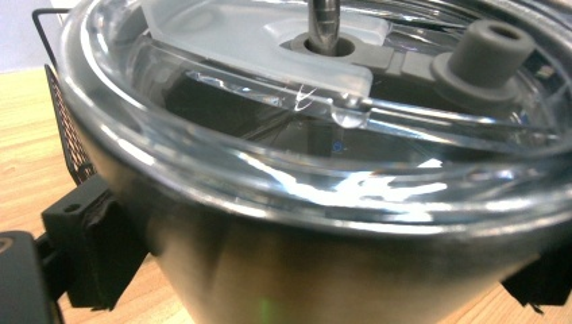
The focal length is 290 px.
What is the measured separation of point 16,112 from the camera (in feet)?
1.063

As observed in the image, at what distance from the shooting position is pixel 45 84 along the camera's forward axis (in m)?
0.370

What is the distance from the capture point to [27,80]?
0.373 m

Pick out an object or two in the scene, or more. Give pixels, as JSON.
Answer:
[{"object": "clear lid", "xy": [317, 169]}]

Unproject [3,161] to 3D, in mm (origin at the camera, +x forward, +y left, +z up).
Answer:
(272, 264, 1)

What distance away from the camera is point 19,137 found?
0.974ft

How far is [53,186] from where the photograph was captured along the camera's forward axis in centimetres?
25.7

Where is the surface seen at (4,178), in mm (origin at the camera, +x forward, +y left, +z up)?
(258, 249, -15)

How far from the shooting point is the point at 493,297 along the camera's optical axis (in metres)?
0.219

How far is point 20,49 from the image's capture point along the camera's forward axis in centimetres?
140.3

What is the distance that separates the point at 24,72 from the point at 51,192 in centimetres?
24.4

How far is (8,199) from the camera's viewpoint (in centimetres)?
24.3
